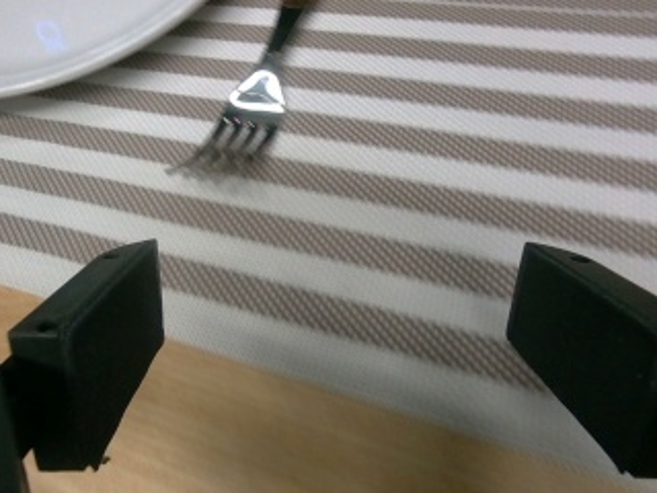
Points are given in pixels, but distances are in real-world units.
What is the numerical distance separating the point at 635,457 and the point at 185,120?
6.45 inches

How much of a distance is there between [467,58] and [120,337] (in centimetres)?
15.7

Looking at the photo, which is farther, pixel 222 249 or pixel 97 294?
pixel 222 249

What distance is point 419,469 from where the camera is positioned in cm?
11.1

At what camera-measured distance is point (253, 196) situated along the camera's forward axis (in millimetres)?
151

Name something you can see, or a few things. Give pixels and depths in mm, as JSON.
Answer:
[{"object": "fork", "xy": [241, 128], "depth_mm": 166}, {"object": "plate", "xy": [11, 48], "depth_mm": 194}]

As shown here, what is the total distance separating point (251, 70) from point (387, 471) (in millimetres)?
152

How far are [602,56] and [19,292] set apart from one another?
0.719ft

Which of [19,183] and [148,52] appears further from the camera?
[148,52]

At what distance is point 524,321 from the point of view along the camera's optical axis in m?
0.10

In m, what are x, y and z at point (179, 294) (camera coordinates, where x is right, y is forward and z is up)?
(-0.047, 0.136, -0.015)

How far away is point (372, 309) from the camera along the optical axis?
0.426ft

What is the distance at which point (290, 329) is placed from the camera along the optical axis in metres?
0.13

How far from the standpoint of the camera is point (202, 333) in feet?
0.43

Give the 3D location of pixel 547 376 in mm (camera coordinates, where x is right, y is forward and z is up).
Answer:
(42, 90, -25)

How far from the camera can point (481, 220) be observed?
140 mm

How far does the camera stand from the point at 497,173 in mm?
148

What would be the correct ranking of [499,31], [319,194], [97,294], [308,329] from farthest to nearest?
[499,31] > [319,194] > [308,329] > [97,294]
